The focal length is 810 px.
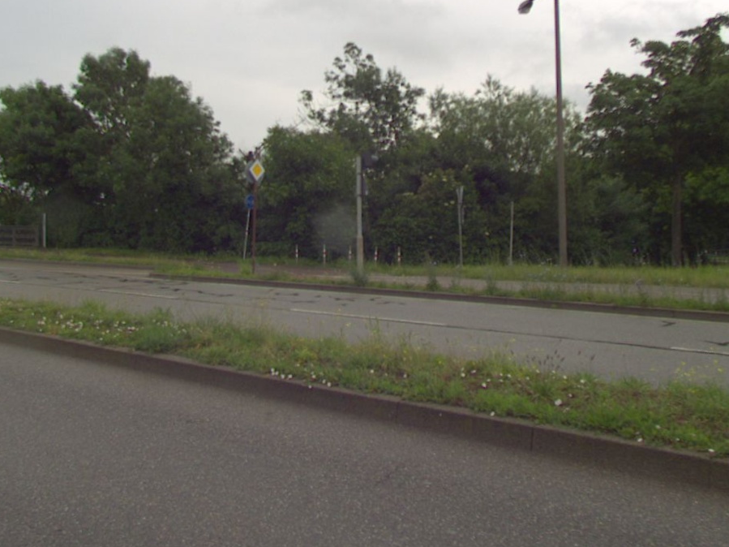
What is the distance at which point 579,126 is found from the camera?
128 feet

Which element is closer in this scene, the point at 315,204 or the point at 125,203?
the point at 315,204

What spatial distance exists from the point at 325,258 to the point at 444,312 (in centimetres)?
2075

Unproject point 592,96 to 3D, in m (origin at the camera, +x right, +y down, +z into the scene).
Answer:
(9.97, -7.56, 35.51)

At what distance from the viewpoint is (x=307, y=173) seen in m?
35.0

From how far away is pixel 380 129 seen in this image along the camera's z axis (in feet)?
156

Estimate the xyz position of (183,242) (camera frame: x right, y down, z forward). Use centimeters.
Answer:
(-835, -139, 3698)

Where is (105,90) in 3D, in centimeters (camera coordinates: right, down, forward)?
(-1264, -864, 3818)

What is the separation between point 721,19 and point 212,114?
2144 cm

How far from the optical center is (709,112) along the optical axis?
30997mm

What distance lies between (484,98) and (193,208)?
15.2 m

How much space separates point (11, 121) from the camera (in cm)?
3794

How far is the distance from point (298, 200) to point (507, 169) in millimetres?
9473

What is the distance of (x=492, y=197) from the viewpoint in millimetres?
37420

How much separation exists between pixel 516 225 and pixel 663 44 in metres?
9.53

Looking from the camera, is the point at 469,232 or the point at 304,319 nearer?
the point at 304,319

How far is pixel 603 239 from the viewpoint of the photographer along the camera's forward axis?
41192 mm

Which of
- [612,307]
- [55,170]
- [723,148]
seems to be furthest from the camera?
[55,170]

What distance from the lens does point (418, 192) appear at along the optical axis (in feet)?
126

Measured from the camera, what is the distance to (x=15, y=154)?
38.1 metres

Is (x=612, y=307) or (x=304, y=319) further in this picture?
(x=612, y=307)

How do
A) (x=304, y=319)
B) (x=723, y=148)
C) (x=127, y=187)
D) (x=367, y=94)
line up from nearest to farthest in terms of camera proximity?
(x=304, y=319)
(x=723, y=148)
(x=127, y=187)
(x=367, y=94)

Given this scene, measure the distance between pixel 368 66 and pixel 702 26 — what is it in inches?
970
